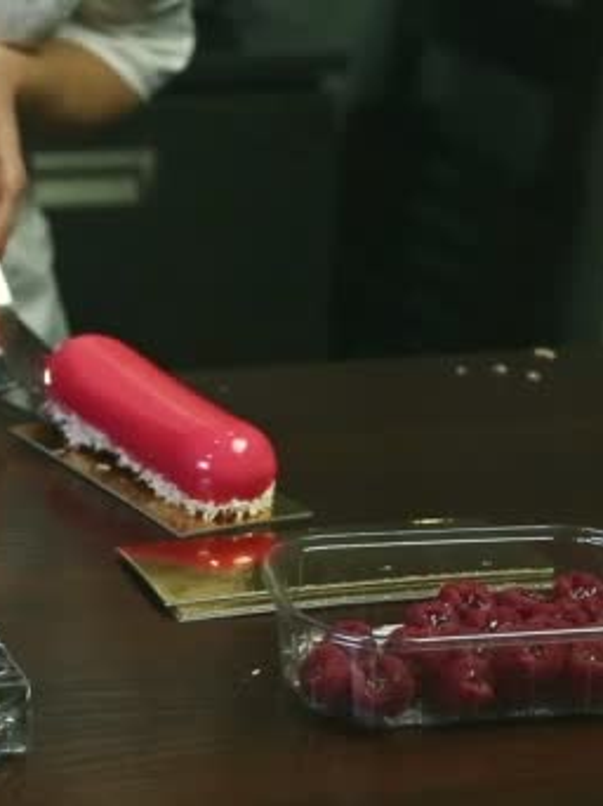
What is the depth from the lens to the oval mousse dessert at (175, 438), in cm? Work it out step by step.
Edges: (47, 361), (273, 503)
Physical size across the line of sight ≈ 10.9 cm
Size in pixels = √((273 − 47)² + (503 − 361)²) = 267 px
Focal length ≈ 3610 px
Depth = focal length × physical size ÷ size in pixels = 3610 × 10.9 ÷ 267 = 147.4 cm
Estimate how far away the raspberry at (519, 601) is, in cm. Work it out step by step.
Edges: (493, 596), (544, 604)
Physical size across the line of sight ≈ 1.8 cm
Size in pixels = √((544 − 493)² + (604 − 596)²) = 52 px
Depth = focal length × physical size ÷ size in pixels = 3610 × 1.8 ÷ 52 = 125.0 cm
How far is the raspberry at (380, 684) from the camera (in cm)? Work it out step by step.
Edges: (384, 653), (384, 717)
Physical size across the line of sight ≈ 2.2 cm
Size in pixels = 717 − 653 = 64 px
Depth = focal length × physical size ÷ size in pixels = 3610 × 2.2 ÷ 64 = 124.1 cm
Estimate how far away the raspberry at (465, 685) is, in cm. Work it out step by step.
Edges: (465, 651), (465, 712)
Physical size across the line of sight ≈ 2.1 cm
Size in pixels = 712 − 651 = 61 px
Depth = focal length × physical size ÷ size in pixels = 3610 × 2.1 ÷ 61 = 124.3 cm
